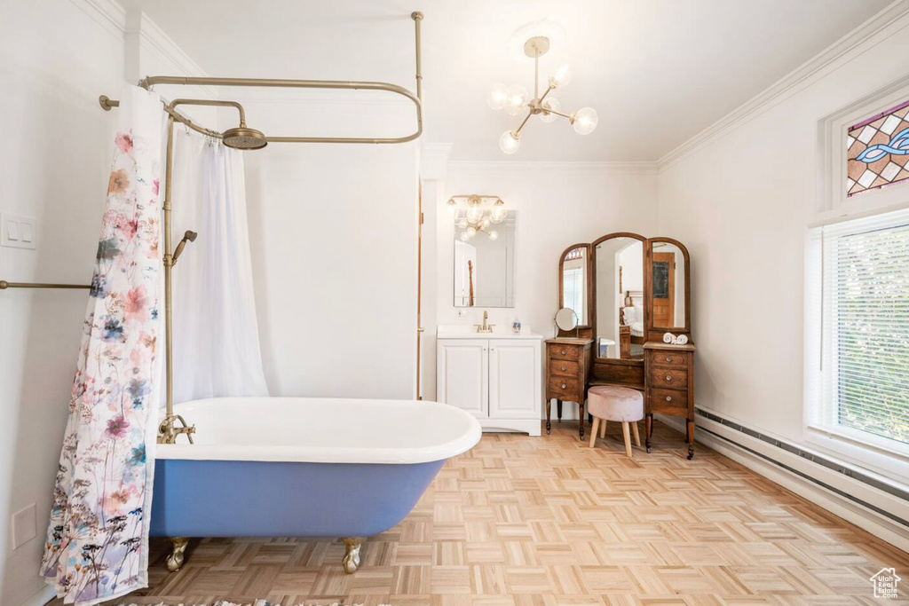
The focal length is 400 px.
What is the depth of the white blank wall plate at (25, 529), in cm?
148.8
